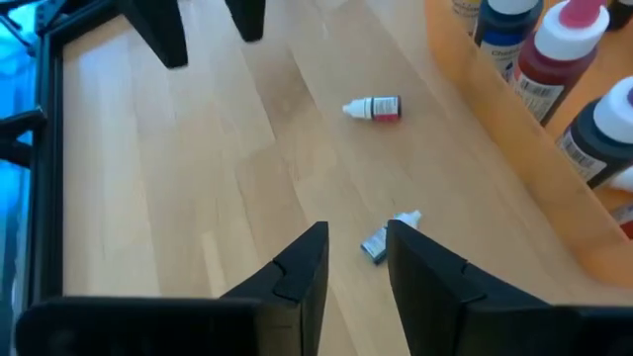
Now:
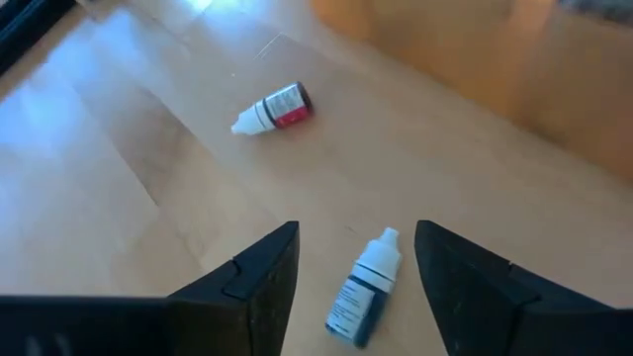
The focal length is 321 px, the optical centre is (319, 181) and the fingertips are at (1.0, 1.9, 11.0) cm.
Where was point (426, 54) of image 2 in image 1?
[488, 117]
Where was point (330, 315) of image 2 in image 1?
[366, 242]
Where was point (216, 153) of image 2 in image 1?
[325, 118]
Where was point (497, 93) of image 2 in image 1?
[518, 160]
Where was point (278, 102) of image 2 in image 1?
[381, 105]
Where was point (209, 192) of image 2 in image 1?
[312, 142]
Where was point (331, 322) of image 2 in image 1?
[366, 245]
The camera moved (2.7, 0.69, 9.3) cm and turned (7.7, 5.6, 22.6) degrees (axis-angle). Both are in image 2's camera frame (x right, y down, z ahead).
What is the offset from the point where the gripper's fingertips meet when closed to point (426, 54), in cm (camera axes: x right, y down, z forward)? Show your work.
Same point in image 1: (488, 117)
Lens distortion: small
Corrected for the turn = (488, 117) rotated by (-7.7, -5.6, -22.6) degrees = (420, 112)
Parallax in y = 112 - 54 = 58 px
Pixels from centre = 112 - 181 = -69 px
Depth = (focal length × move down - pixels from centre × move ahead) / parallax = (321 × 0.69 - (-69) × 9.3) / 58 = (221.49 - (-641.7)) / 58 = 863.19 / 58 = 14.9 cm
Right of the camera = (x - centre x) × depth / focal length = (426 - 319) × 14.9 / 321 = 5.0 cm
Down from the camera = (y - centre y) × depth / focal length = (54 - 181) × 14.9 / 321 = -5.9 cm
From the fingertips = (right, down, depth) - fingertips = (5.0, -5.9, 14.9) - (1.0, 1.9, 11.0) = (4.0, -7.8, 3.9) cm
Between the fingers? no
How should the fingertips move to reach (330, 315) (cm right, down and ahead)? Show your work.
Same point in image 1: (366, 242)
Lens distortion: small
Corrected for the turn = (366, 242) rotated by (-7.7, -5.6, -22.6) degrees = (365, 269)
Parallax in y = 269 - 315 = -46 px
Pixels from centre = 269 - 181 = 88 px
Depth = (focal length × move down - pixels from centre × move ahead) / parallax = (321 × 0.69 - 88 × 9.3) / (-46) = (221.49 - 818.4) / (-46) = -596.91 / (-46) = 13.0 cm
Right of the camera = (x - centre x) × depth / focal length = (330 - 319) × 13.0 / 321 = 0.4 cm
Down from the camera = (y - centre y) × depth / focal length = (315 - 181) × 13.0 / 321 = 5.4 cm
From the fingertips = (right, down, depth) - fingertips = (0.4, 5.4, 13.0) - (1.0, 1.9, 11.0) = (-0.6, 3.5, 2.0) cm
Between the fingers? no
